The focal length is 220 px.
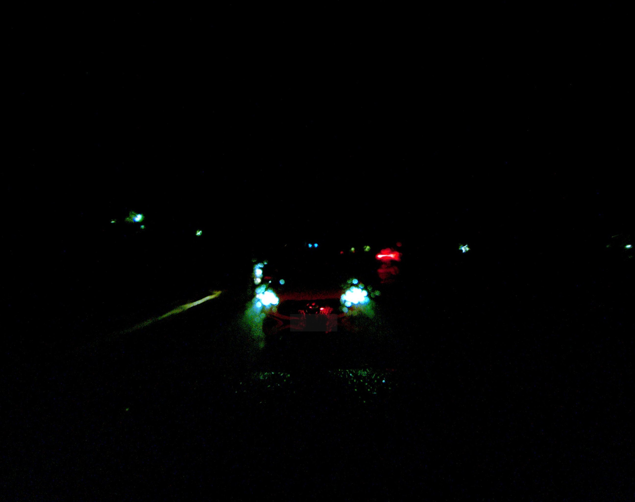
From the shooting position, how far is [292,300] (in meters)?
3.47

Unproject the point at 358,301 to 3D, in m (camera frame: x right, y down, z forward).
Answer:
(0.65, 0.78, 3.64)

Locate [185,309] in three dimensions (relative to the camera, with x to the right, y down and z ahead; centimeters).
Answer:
(-391, 165, 653)

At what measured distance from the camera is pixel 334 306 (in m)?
3.32

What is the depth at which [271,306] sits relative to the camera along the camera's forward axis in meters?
3.44

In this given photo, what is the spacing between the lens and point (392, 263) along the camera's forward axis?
19.0 meters

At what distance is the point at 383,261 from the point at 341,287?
640 inches

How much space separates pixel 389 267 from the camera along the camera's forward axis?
62.4 feet

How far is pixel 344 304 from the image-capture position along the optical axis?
332cm

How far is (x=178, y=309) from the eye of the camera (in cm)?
641

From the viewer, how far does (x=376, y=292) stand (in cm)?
872

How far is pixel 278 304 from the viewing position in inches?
135

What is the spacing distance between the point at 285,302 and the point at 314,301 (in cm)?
46

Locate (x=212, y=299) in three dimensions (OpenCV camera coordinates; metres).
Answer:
(-3.88, 1.66, 8.11)
